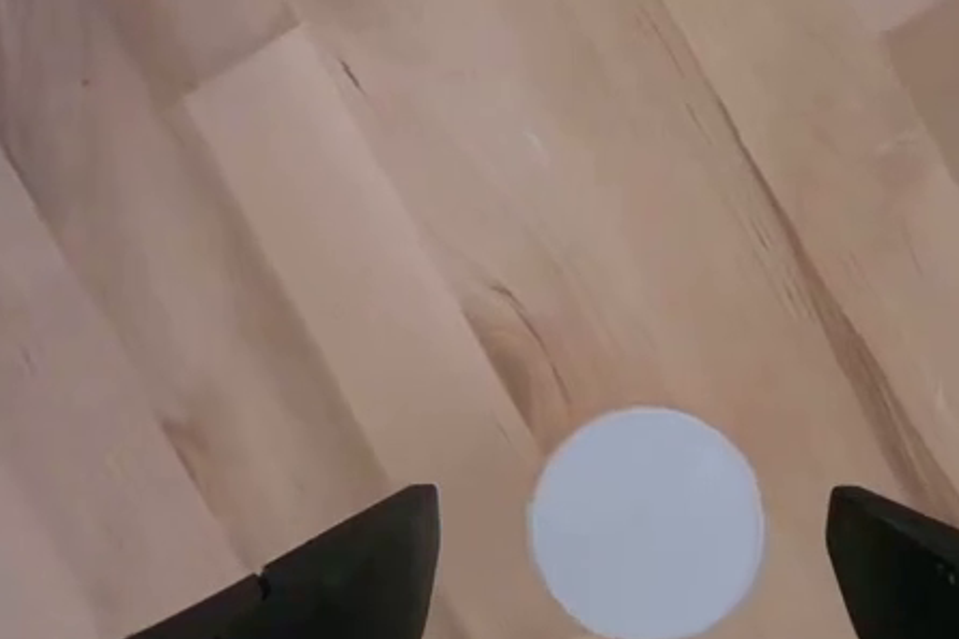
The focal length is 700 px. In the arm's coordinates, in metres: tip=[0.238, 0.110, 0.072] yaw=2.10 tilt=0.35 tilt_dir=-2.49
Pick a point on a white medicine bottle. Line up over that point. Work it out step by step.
White medicine bottle: pixel (643, 528)
Going straight down, the gripper lands at: (637, 487)
Error right in the image ≈ 0.001 m
Error up in the image ≈ -0.008 m
Image right, in the arm's axes = (cos(yaw), sin(yaw)) = (cos(2.10), sin(2.10)) = (-0.505, 0.863)
Image up, in the arm's axes = (-sin(yaw), cos(yaw)) = (-0.863, -0.505)
Move = error right * image right + error up * image up = 0.001 * (-0.505, 0.863) + (-0.008) * (-0.863, -0.505) = (0.006, 0.005) m
Goal = tip + move = (0.238, 0.110) + (0.006, 0.005) = (0.244, 0.115) m
Length of the move = sqrt(0.006^2 + 0.005^2) = 0.008 m
Lined up to begin with (within 0.02 m)? 0.008 < 0.02, so yes
